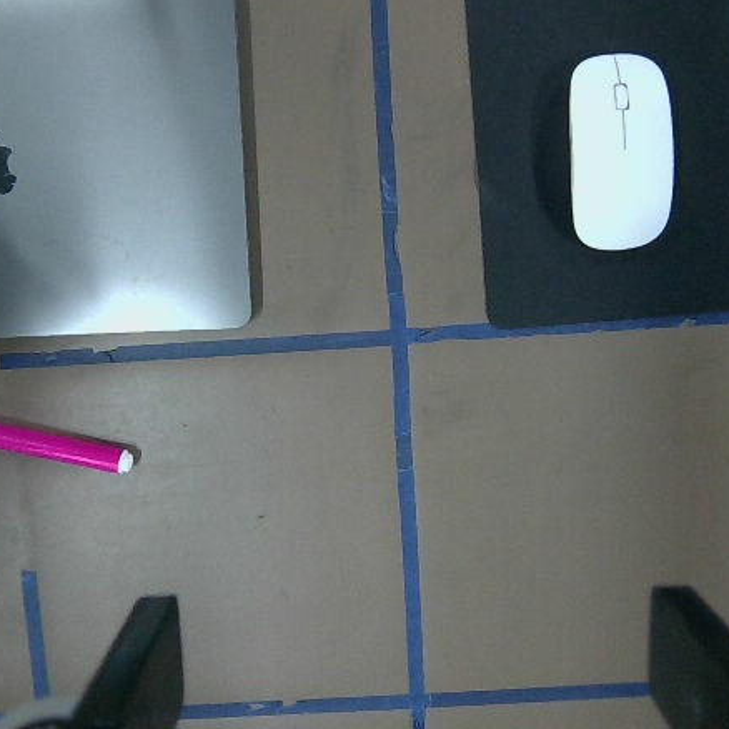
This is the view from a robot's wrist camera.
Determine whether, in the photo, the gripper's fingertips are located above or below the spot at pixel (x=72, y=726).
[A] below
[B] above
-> B
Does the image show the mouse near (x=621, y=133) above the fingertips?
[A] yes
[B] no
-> A
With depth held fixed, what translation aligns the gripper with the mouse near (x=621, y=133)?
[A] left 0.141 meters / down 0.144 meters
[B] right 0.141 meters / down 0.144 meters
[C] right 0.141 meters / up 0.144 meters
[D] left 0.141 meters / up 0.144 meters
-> C
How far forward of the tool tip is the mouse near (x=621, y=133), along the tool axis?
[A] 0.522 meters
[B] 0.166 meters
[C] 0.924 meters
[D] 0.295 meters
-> D
